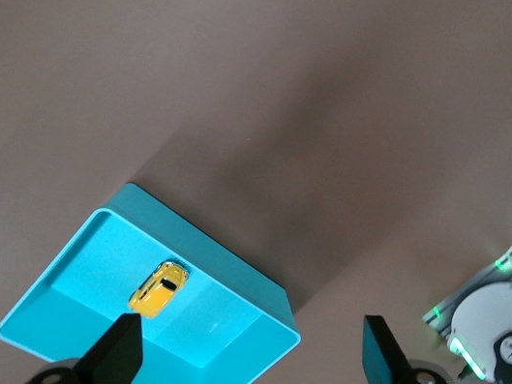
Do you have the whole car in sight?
yes

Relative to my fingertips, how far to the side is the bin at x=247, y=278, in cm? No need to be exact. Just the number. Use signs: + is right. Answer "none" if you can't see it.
-3

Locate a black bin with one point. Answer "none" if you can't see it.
none

